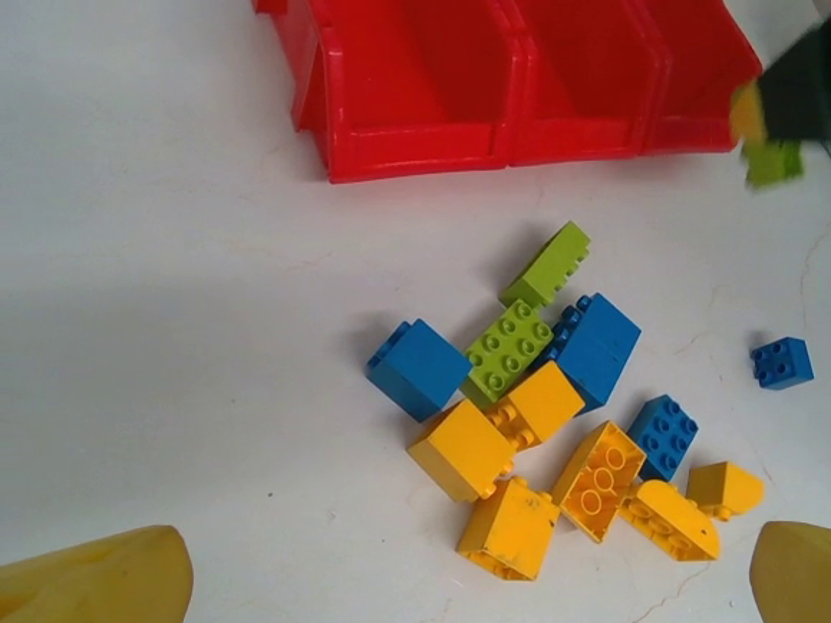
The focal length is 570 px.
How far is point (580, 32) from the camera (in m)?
0.429
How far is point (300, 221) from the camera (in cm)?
31.6
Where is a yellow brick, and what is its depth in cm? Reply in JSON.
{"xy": [505, 539], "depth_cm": 26.8}
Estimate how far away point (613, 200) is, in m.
0.433
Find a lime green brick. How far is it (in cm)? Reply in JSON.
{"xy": [772, 164], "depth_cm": 32.7}
